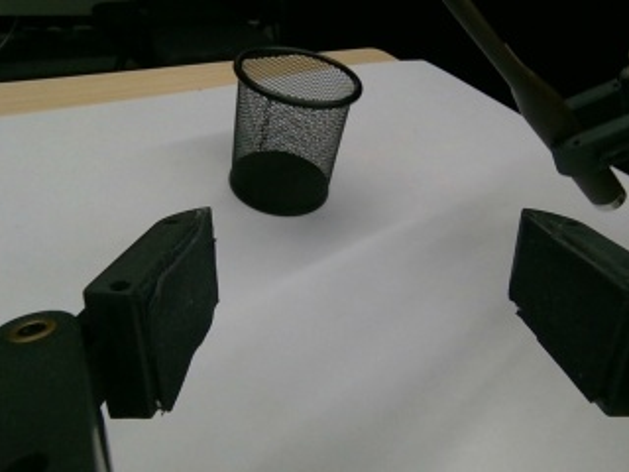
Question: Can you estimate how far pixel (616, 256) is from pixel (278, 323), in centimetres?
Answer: 20.8 cm

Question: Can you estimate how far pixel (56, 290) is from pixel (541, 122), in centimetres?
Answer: 27.7 cm

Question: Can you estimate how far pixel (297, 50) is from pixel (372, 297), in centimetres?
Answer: 19.6 cm

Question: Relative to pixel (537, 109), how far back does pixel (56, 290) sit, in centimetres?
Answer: 5.9 cm

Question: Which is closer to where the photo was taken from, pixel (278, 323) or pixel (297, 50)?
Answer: pixel (278, 323)

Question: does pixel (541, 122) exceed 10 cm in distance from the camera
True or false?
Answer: true

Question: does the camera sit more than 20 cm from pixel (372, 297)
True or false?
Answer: true

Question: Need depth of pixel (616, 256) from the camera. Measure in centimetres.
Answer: 7.7 cm

